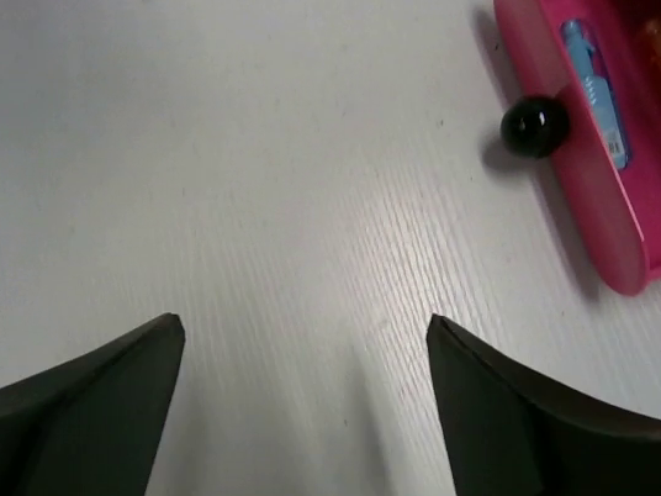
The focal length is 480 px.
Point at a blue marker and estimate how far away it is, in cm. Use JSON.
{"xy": [597, 88], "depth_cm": 23.6}
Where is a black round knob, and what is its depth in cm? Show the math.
Pixel: (534, 130)
Edge pixels: (501, 127), (569, 127)
Span in the image = 569 - 501 = 68 px
Real span ≈ 3.0 cm
Distance = focal length * real span / span in the image = 480 * 3.0 / 68 = 21.2 cm
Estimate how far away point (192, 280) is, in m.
0.250
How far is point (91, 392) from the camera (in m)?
0.093
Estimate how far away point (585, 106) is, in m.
0.207
